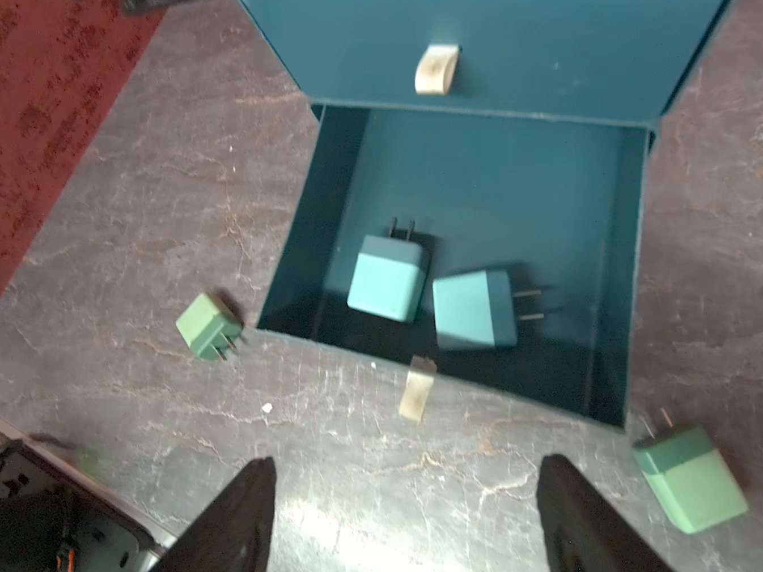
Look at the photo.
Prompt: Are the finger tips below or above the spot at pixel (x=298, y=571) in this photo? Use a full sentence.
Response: The finger tips appear above the spot at pixel (x=298, y=571) in the photo.

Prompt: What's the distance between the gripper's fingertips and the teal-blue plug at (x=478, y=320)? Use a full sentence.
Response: From the fingertips, the distance to the teal-blue plug at (x=478, y=320) comes to 12.5cm.

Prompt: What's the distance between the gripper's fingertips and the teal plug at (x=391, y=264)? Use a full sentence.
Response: From the fingertips, the distance to the teal plug at (x=391, y=264) comes to 15.0cm.

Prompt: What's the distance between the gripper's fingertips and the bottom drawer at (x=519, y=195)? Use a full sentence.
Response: From the fingertips, the distance to the bottom drawer at (x=519, y=195) comes to 19.7cm.

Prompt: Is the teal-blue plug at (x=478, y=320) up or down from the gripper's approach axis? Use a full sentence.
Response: In the gripper's own frame, the vertical direction toward the teal-blue plug at (x=478, y=320) is down.

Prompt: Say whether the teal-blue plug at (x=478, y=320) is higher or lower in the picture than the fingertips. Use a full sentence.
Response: In the picture, the teal-blue plug at (x=478, y=320) appears higher than the fingertips.

